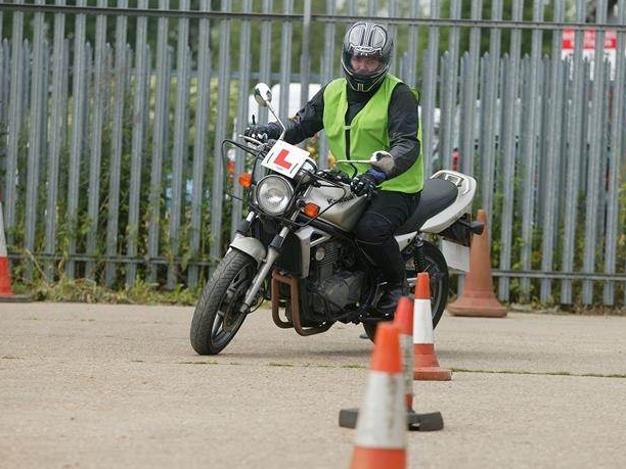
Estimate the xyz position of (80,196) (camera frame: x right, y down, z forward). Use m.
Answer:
(-1.99, -0.32, 24.13)

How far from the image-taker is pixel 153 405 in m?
12.4

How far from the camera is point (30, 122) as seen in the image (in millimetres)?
23847

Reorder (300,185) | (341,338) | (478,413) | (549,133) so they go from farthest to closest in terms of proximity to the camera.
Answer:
(549,133) → (341,338) → (300,185) → (478,413)

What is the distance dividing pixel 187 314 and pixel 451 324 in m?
2.03

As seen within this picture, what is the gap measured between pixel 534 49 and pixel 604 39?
58 centimetres

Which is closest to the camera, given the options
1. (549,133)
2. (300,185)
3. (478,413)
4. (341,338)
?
(478,413)

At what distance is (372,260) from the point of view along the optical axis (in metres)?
16.5

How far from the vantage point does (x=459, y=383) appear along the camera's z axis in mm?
14613

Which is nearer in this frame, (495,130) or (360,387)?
(360,387)

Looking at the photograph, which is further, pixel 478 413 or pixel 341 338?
pixel 341 338

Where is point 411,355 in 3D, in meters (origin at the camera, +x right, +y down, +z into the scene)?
(0.38, 0.47, 10.93)

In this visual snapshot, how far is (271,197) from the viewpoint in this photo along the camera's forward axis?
15666 mm

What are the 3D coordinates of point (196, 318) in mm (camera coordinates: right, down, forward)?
(-644, 465, 15616)

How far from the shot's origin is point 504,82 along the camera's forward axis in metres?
23.8

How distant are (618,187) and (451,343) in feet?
18.0

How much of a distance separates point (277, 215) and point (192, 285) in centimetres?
837

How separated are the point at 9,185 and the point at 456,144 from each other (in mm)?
6052

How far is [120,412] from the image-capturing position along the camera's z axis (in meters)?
12.0

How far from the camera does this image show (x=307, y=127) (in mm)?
17016

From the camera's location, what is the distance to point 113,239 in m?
23.8

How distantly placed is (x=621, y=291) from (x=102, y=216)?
451 centimetres

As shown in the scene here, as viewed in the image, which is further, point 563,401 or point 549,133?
point 549,133
